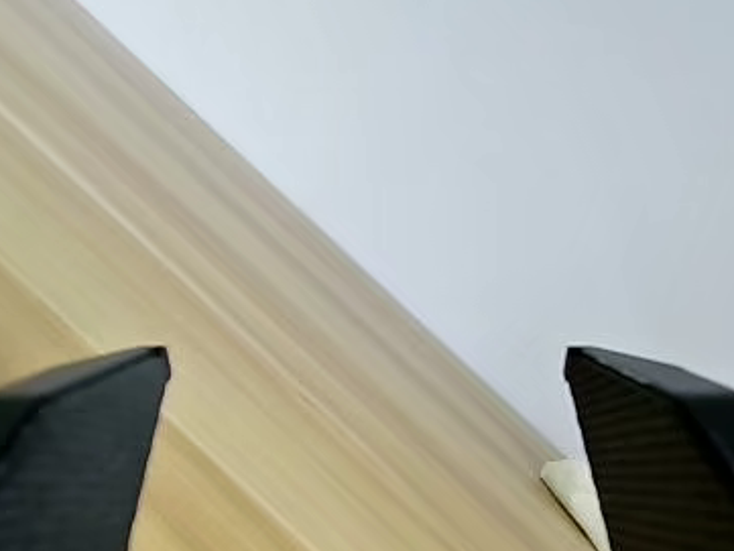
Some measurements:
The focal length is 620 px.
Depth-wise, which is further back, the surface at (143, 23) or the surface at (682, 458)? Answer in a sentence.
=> The surface at (143, 23) is further away.
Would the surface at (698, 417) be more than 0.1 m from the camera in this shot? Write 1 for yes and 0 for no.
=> 0
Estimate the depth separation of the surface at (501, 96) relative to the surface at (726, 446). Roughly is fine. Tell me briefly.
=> About 0.55 m further away.
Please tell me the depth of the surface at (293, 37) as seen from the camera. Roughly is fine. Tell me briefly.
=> Looks like 0.61 m.
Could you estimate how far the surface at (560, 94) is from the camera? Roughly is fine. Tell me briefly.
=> Estimated at 0.61 m.
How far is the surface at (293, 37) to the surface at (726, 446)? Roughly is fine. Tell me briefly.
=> Roughly 0.61 m.
